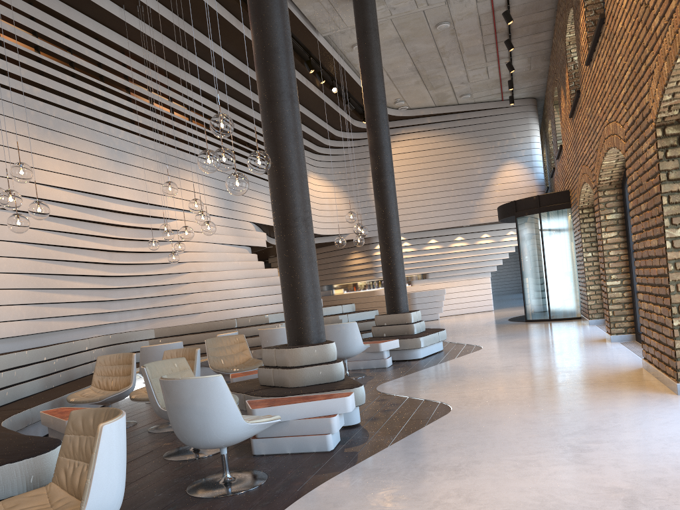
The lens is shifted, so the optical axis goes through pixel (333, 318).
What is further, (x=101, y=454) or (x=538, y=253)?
(x=538, y=253)

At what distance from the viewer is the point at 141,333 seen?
9.85m

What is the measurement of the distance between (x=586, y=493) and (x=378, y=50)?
841 cm

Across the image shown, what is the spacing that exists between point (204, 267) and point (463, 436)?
719 cm

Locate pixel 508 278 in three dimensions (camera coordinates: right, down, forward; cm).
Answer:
(997, -226, 3334)

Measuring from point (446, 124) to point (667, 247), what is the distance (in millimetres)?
13343

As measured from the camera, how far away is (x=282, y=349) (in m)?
5.38

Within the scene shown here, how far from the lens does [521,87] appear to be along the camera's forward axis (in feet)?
52.5

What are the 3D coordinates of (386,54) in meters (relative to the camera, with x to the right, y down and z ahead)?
(1.16, -5.69, 12.62)

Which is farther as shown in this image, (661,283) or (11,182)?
(11,182)

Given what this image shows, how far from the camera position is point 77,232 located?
7.82m

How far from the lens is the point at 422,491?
3.28 m

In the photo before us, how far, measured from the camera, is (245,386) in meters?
5.76

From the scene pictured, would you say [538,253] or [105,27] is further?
[538,253]

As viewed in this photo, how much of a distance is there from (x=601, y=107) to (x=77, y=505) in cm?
739

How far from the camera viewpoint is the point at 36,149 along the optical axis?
23.3 ft

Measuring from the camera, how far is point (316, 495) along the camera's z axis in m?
3.41

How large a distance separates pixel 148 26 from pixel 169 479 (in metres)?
7.62

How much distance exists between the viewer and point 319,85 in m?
13.5

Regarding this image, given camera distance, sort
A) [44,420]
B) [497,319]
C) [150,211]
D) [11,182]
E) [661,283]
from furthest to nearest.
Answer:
[497,319], [150,211], [11,182], [44,420], [661,283]

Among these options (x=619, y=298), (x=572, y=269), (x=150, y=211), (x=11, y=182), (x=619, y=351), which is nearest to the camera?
(x=11, y=182)

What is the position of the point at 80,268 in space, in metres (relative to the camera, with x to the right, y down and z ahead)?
(-3.47, -0.68, 8.05)

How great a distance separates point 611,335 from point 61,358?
7.62m
